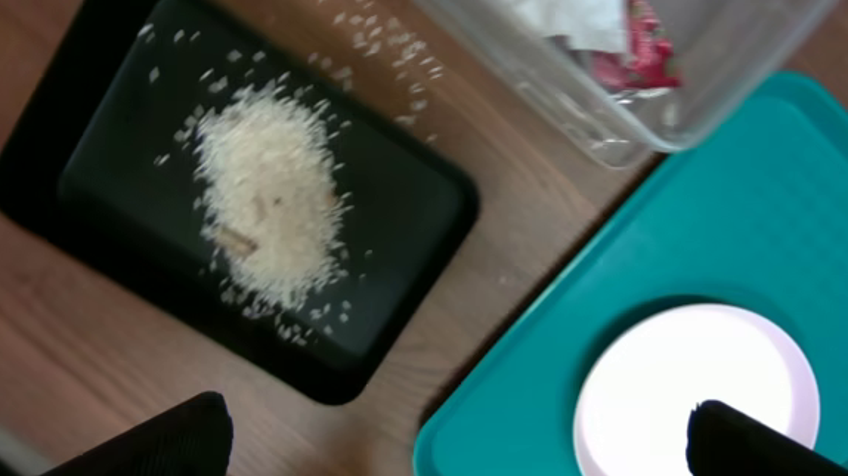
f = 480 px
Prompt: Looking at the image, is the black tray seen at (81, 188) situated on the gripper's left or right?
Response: Left

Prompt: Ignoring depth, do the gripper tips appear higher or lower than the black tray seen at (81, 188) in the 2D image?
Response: Lower

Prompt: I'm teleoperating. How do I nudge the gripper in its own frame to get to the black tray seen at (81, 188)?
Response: Left: 27.0 centimetres, down: 3.6 centimetres, forward: 24.8 centimetres

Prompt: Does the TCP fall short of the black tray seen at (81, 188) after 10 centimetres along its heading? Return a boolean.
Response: True

